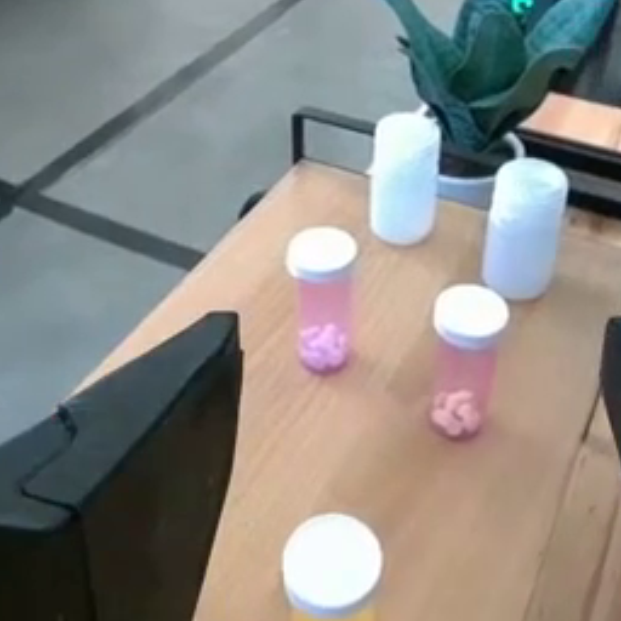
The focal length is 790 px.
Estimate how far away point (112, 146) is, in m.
2.209
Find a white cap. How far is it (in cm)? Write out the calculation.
Position in the image: (331, 559)
Edges: (282, 566), (382, 566)
Apparent size = 382 − 282 = 100 px
True size ≈ 2.6 cm
Distance from the camera = focal length × true size / apparent size = 790 × 2.6 / 100 = 20.5 cm
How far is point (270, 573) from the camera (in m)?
0.263
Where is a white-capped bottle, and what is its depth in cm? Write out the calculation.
Position in the image: (406, 139)
Edges: (398, 243), (408, 112)
Apparent size = √((408 − 398)² + (243 − 112)²) = 131 px
True size ≈ 6.5 cm
Distance from the camera = focal length × true size / apparent size = 790 × 6.5 / 131 = 39.2 cm
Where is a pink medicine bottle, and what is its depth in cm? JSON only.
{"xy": [321, 251], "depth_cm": 30.5}
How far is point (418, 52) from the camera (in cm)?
55.5
